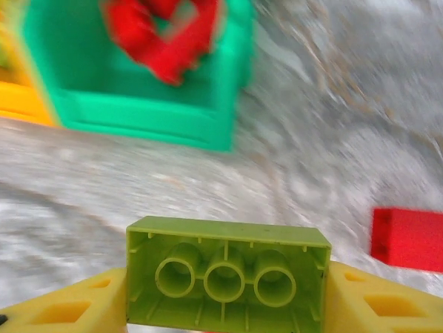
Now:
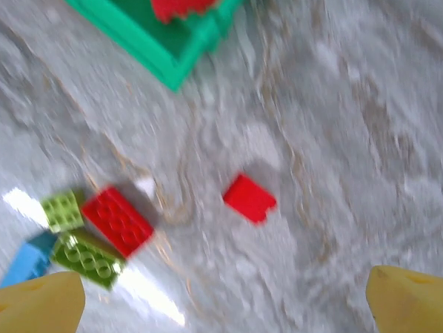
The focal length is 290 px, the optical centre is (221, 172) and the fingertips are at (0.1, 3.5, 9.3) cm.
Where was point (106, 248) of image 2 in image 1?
out of view
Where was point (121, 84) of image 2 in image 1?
[165, 182]
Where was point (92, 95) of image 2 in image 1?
[138, 214]
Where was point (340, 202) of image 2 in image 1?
out of view
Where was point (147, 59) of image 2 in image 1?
[178, 132]
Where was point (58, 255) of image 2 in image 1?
out of view
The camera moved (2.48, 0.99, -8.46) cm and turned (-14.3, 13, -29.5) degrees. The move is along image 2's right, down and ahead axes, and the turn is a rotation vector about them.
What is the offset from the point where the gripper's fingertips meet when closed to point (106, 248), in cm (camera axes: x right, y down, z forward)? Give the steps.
In image 1: out of view, so can't triangulate
Estimated depth ≈ 27.7 cm
Right of the camera = (x - centre x) × depth / focal length = (106 - 221) × 27.7 / 290 = -11.0 cm
Down from the camera = (y - centre y) × depth / focal length = (248 - 172) × 27.7 / 290 = 7.3 cm
Offset = (right, down, depth) - fingertips = (-11.0, 7.3, 27.7) - (0.1, 3.5, 9.3) = (-11.1, 3.8, 18.4) cm
Between the fingers? no
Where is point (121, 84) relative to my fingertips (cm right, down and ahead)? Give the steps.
In image 1: (165, 182)
Lens distortion: small
Corrected for the turn = (165, 182) rotated by (14.3, -13, 29.5) degrees = (114, 59)
Parallax in y = 59 - 84 = -25 px
Pixels from centre = 59 - 172 = -113 px
Depth = (focal length × move down - pixels from centre × move ahead) / parallax = (290 × 0.99 - (-113) × (-8.46)) / (-25) = (287.1 - 955.98) / (-25) = -668.88 / (-25) = 26.8 cm
Right of the camera = (x - centre x) × depth / focal length = (121 - 221) × 26.8 / 290 = -9.2 cm
Down from the camera = (y - centre y) × depth / focal length = (84 - 172) × 26.8 / 290 = -8.1 cm
Offset = (right, down, depth) - fingertips = (-9.2, -8.1, 26.8) - (0.1, 3.5, 9.3) = (-9.3, -11.6, 17.5) cm
Between the fingers? no
